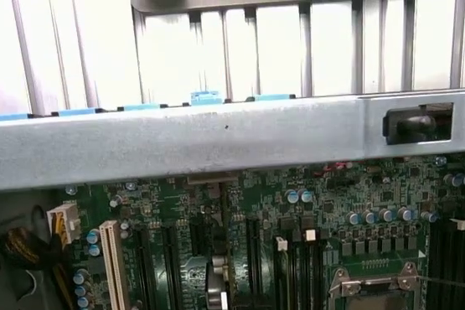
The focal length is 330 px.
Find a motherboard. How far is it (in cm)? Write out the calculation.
Position in the image: (318, 247)
Edge pixels: (74, 280), (427, 256)
Size in pixels = √((427 - 74)² + (280 - 256)²) = 354 px
True size ≈ 27.2 cm
Distance = focal length · true size / size in pixels = 330 · 27.2 / 354 = 25.4 cm
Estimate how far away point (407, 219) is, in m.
0.247
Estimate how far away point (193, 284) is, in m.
0.251
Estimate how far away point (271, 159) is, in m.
0.087
